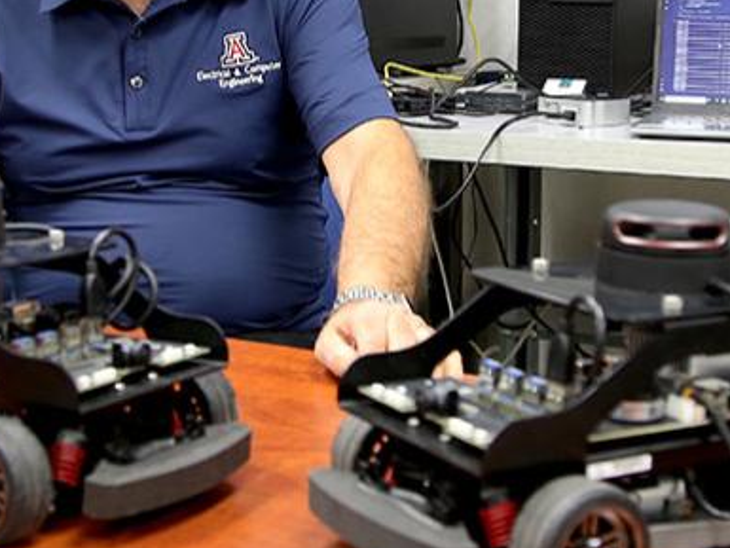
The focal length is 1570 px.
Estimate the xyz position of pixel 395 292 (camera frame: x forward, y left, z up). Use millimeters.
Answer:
(1490, -28, -18)

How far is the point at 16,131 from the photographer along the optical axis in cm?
184

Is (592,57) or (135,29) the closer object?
(135,29)

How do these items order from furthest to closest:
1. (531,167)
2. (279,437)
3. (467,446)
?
(531,167)
(279,437)
(467,446)

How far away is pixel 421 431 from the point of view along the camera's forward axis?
33.3 inches

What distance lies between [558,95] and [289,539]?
1.87m

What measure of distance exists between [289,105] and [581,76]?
3.23 feet

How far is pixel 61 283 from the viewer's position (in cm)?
110

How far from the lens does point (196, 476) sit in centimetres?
91

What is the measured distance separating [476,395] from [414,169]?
907 mm

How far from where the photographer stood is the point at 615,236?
0.86 m

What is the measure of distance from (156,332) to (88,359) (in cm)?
16

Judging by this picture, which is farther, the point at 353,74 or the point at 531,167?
the point at 531,167

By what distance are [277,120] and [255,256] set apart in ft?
0.60

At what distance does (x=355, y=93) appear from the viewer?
6.10 feet

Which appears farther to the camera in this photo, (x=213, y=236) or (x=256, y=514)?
(x=213, y=236)

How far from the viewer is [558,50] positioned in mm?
2801

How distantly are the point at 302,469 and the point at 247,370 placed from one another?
0.82 feet

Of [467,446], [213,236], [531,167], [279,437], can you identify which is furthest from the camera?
[531,167]

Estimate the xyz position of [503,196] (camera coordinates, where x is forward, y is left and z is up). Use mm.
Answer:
(3270, -285, 162)

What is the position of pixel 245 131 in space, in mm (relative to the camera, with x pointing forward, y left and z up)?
(1884, 144, 171)

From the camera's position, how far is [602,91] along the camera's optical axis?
9.07ft

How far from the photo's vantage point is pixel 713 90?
2.55m
